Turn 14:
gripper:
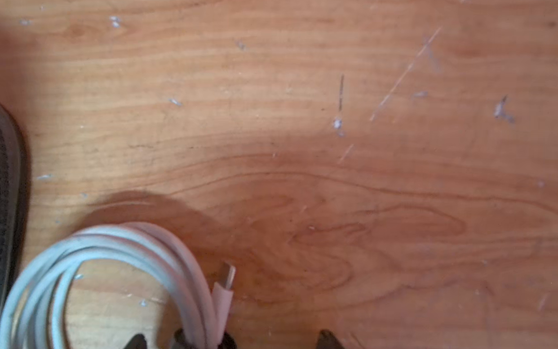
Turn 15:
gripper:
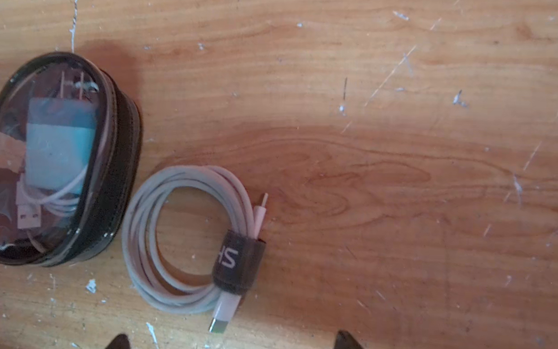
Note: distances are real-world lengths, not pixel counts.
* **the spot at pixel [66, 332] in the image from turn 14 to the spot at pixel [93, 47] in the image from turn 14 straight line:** 4 inches
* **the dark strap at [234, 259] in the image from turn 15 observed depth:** 5 inches
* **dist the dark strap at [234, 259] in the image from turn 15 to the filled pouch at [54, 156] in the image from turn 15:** 4 inches
